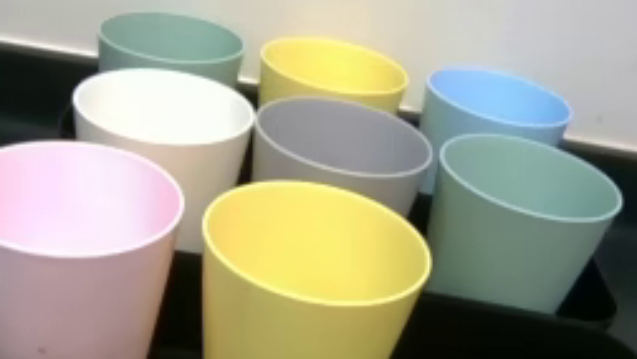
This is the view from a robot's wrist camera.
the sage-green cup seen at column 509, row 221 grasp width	6.7 centimetres
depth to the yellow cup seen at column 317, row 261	30.4 centimetres
